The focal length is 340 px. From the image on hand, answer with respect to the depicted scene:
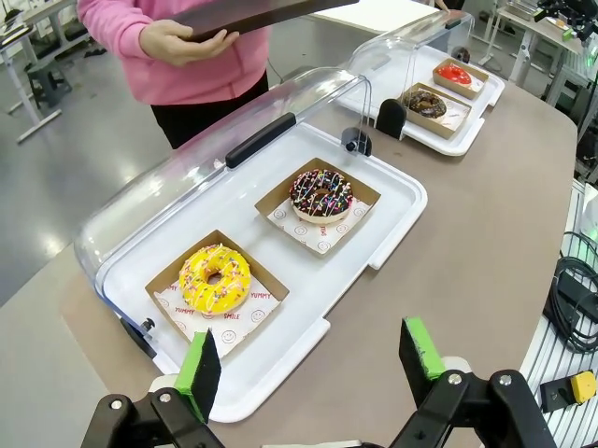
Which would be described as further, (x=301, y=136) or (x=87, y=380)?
(x=87, y=380)

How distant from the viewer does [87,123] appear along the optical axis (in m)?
2.210

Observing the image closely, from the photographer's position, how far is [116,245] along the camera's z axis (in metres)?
0.273

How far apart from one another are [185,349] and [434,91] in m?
0.724

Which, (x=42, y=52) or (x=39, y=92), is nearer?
(x=39, y=92)

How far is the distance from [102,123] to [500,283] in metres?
2.661

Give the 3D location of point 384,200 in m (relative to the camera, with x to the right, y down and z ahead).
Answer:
(0.137, -0.046, 0.527)

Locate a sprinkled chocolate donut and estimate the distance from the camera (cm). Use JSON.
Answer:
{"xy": [322, 195], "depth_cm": 48.9}

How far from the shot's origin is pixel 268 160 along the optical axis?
583mm

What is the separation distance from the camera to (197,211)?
0.518m

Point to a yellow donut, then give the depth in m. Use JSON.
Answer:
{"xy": [216, 278], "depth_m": 0.441}

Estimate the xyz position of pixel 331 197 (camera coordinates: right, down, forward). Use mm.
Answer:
(47, -45, 483)

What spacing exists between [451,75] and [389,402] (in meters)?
0.756

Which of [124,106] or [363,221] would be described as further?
[124,106]

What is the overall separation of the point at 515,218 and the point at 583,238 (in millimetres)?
383

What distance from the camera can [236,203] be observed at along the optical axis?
0.525 m

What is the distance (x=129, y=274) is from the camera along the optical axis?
451 mm

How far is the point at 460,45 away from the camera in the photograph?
2.544 feet

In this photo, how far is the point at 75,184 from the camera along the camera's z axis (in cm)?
182.3
